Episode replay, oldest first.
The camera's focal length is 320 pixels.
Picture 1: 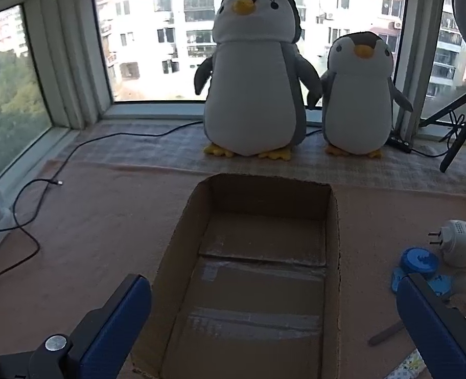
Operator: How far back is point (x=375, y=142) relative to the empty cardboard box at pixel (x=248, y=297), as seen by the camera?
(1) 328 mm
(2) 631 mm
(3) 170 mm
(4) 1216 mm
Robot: 3
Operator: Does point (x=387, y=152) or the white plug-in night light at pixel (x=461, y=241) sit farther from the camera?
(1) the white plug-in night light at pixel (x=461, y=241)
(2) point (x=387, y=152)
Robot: 2
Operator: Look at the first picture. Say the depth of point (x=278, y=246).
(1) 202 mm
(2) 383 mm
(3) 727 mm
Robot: 2
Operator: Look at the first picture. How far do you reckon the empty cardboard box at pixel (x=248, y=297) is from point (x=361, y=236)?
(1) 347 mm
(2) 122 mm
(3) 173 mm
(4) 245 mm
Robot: 3
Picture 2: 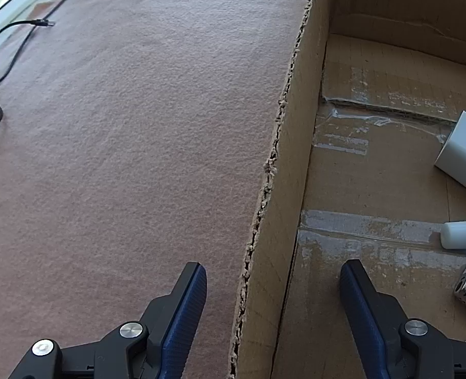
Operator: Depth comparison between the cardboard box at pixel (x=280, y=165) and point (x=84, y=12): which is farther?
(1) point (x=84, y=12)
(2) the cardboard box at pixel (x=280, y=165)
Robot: 1
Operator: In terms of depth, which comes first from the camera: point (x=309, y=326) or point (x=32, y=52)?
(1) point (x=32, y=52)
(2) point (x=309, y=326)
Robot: 2
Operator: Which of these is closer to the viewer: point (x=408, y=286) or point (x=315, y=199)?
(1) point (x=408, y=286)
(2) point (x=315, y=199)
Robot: 1
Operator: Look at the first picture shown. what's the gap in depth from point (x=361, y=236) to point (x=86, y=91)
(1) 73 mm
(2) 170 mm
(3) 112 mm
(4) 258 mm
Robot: 4
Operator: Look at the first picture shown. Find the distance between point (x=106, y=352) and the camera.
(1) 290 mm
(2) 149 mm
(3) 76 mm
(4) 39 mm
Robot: 3
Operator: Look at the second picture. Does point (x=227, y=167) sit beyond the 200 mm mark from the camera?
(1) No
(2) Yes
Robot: 1
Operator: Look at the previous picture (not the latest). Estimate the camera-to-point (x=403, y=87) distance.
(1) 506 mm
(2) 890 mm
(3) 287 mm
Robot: 1
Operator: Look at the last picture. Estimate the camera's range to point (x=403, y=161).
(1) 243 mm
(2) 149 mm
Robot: 2
